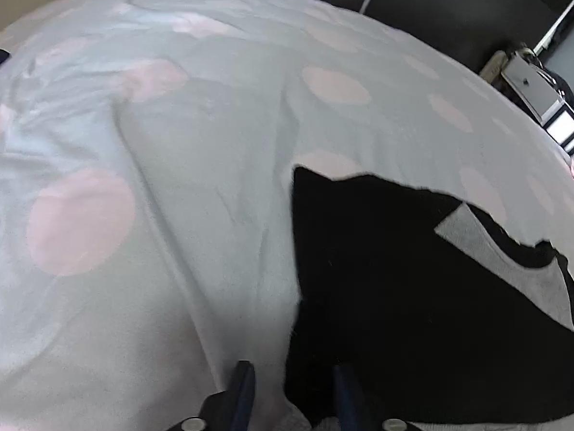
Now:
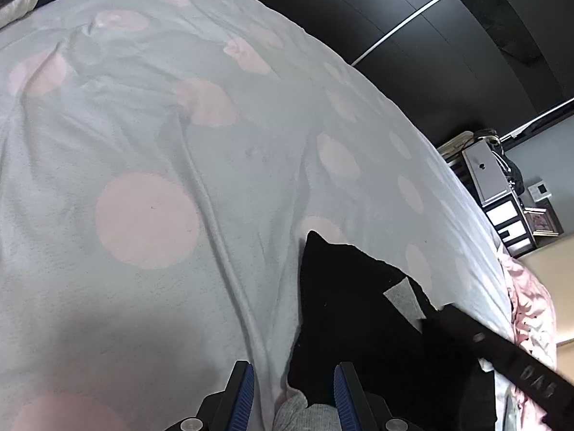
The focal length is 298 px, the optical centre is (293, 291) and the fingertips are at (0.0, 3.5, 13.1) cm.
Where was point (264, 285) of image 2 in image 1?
[233, 254]
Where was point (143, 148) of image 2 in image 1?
[74, 148]
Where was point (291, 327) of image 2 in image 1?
[287, 307]
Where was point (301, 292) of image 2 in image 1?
[297, 252]
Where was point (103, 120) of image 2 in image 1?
[37, 140]
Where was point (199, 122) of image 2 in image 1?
[139, 100]
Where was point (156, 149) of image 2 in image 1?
[87, 143]
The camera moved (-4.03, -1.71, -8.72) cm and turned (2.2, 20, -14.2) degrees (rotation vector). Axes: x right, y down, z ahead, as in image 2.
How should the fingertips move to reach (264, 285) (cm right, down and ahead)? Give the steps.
Match in image 1: (233, 254)
Lens distortion: small
With the camera's turn undone = (233, 254) rotated by (-2.2, -20, 14.2) degrees = (125, 232)
Shift in x = 125 - 264 = -139 px
Pixels from centre = 125 - 293 = -168 px
Depth = (focal length · move right - pixels from centre · move ahead) / shift = (298 · (-4.03) - (-168) · (-8.72)) / (-139) = (-1200.94 - 1464.96) / (-139) = -2665.9 / (-139) = 19.2 cm
Right of the camera = (x - centre x) · depth / focal length = (264 - 293) · 19.2 / 298 = -1.9 cm
Down from the camera = (y - centre y) · depth / focal length = (285 - 291) · 19.2 / 298 = -0.4 cm
Offset = (right, down, depth) - fingertips = (-1.9, -0.4, 19.2) - (0.0, 3.5, 13.1) = (-1.9, -3.9, 6.1) cm
Between the fingers? no
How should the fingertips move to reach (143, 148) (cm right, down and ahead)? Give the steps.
Match in image 1: (74, 148)
Lens distortion: too large to triangulate
Estimated depth ≈ 17.2 cm
Right of the camera ≈ -10.5 cm
Down from the camera ≈ -10.1 cm
Offset = (right, down, depth) - fingertips = (-10.5, -10.1, 17.2) - (0.0, 3.5, 13.1) = (-10.5, -13.6, 4.1) cm
Between the fingers? no
